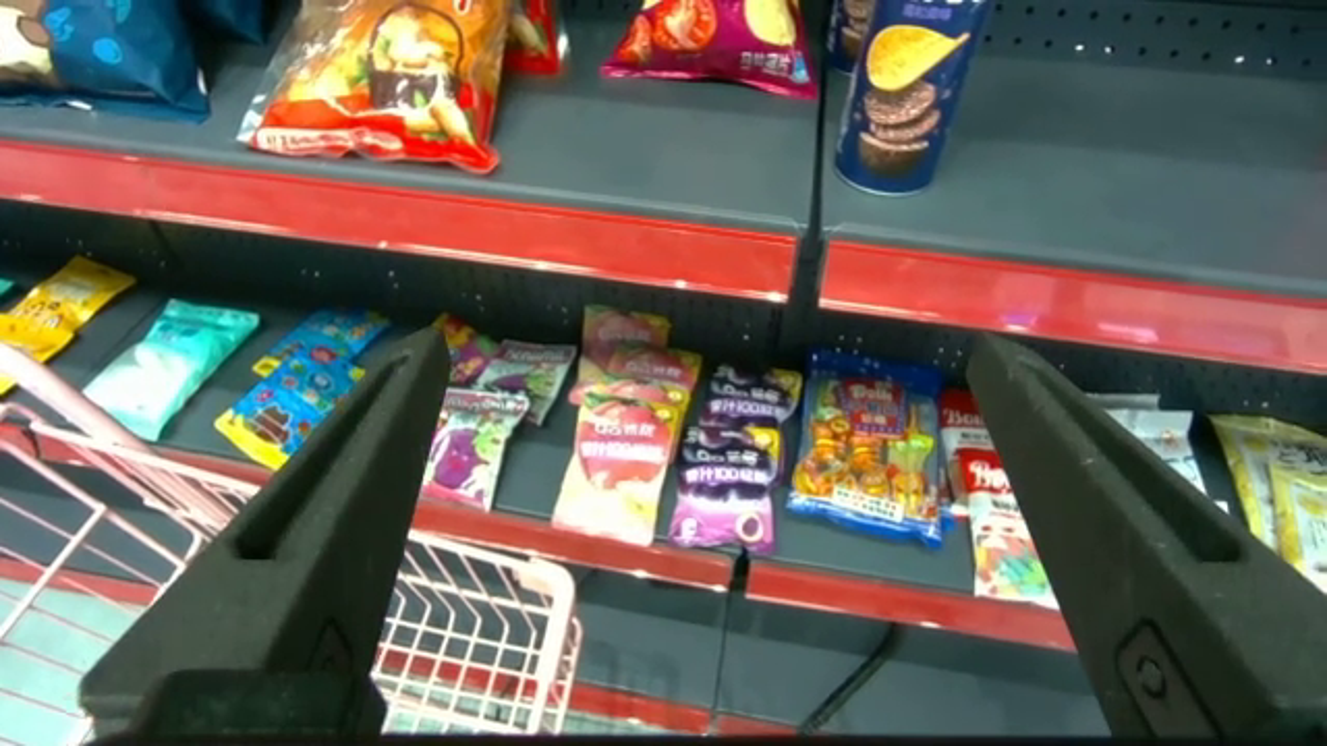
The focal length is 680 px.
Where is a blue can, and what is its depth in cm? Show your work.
Location: (923, 32)
Opposite edges: (855, 73), (954, 104)
Size in the image = √((954 - 855)² + (104 - 73)²) = 104 px
Actual size ≈ 6.0 cm
Depth = focal length × actual size / size in the image = 680 × 6.0 / 104 = 39.2 cm
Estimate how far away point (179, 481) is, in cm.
54.0
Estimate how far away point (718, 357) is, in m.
0.881
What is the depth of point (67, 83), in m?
0.498
